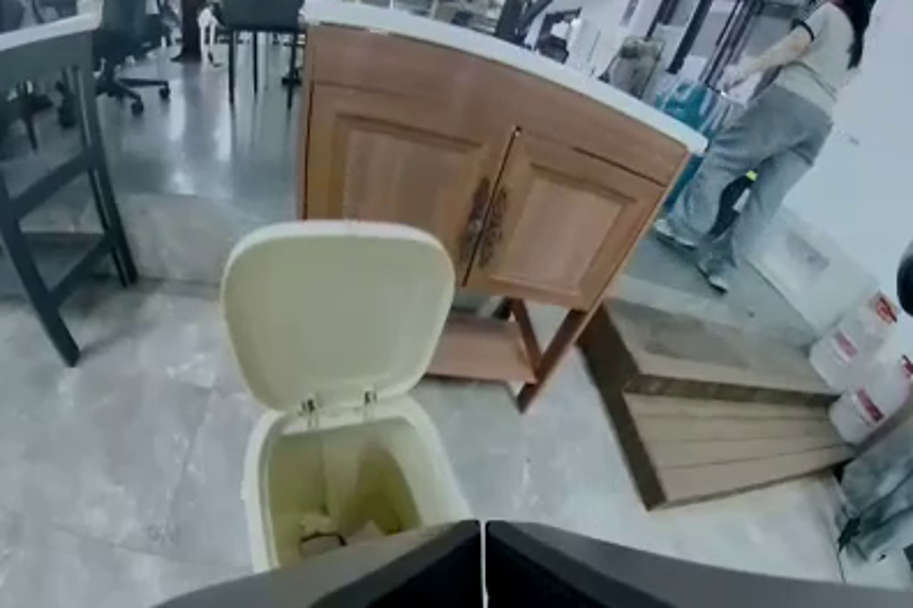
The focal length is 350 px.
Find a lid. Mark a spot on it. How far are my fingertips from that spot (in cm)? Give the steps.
Where the fingertips would meet: pixel (504, 511), depth: about 11.0 cm
Lid: pixel (333, 308), depth: about 26.6 cm
Forward = object depth - fingertip depth = 26.6 - 11.0 = 15.6 cm
Right of the fingertips: about -12.5 cm
Down from the fingertips: about -8.8 cm
Total distance = sqrt(forward^2 + right^2 + down^2) = sqrt(15.6^2 + (-12.5)^2 + (-8.8)^2) = 21.8 cm
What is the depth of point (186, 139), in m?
0.983
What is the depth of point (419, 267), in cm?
26.0
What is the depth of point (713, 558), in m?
0.799
